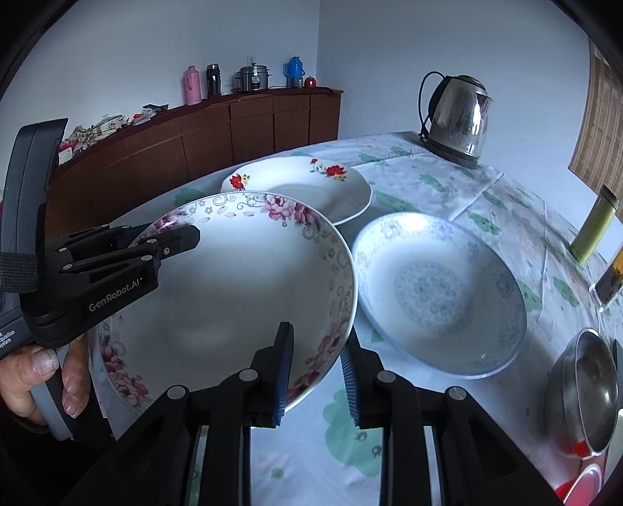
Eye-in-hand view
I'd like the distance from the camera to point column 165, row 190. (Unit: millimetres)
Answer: 1512 mm
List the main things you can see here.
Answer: Grippers, a hand, floral plates, a blue-patterned bowl, kettle, metal bowl, bottles, tablecloth, cabinet
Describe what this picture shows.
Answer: A gripper's black jaws and a second hand-held gripper are around a floral plate above a table with other dishes and a metal kettle, with a reddish-brown cabinet behind.
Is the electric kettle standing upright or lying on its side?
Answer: The kettle is standing upright on the table.
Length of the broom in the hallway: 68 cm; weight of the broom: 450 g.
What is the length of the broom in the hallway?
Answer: The broom in the hallway is 68 cm long.
